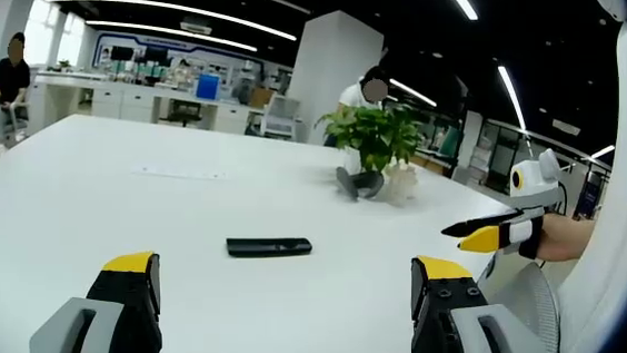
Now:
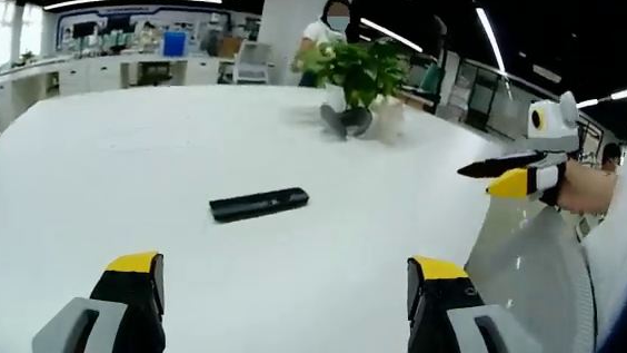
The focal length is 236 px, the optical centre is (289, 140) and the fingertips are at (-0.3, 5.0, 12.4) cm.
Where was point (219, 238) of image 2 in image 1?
[230, 271]
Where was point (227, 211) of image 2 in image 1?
[240, 248]
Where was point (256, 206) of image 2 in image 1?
[266, 249]
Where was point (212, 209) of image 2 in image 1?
[228, 245]
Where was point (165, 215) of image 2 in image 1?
[184, 243]
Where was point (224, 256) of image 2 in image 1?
[231, 284]
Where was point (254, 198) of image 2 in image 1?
[265, 242]
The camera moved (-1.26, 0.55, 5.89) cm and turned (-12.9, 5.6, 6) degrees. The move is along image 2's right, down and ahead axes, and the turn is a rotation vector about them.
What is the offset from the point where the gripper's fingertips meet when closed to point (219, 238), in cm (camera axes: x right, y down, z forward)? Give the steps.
Match in image 1: (230, 271)
Lens distortion: too large to triangulate
Depth ≈ 26.4 cm
Right of the camera ≈ -8.7 cm
Down from the camera ≈ 12.1 cm
From the fingertips = (right, down, depth) - fingertips = (-8.7, 12.1, 26.4) - (-0.3, 5.0, 12.4) = (-8.4, 7.1, 14.0) cm
Between the fingers? no
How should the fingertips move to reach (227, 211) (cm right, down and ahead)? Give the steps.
Match in image 1: (240, 248)
Lens distortion: too large to triangulate
Depth ≈ 29.7 cm
Right of the camera ≈ -8.3 cm
Down from the camera ≈ 9.4 cm
From the fingertips = (right, down, depth) - fingertips = (-8.3, 9.4, 29.7) - (-0.3, 5.0, 12.4) = (-8.0, 4.4, 17.3) cm
Between the fingers? no
